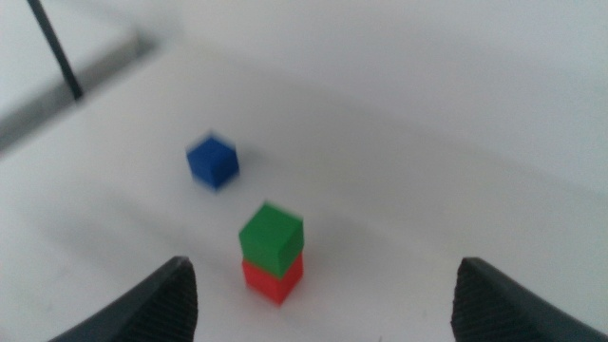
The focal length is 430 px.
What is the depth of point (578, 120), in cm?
54.7
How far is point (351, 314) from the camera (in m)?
0.49
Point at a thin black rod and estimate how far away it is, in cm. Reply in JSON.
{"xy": [70, 80], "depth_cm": 76.9}
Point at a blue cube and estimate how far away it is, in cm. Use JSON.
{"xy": [212, 156], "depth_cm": 60.0}
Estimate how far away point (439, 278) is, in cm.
52.4
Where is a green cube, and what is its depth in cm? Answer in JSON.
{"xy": [271, 236], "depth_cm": 44.2}
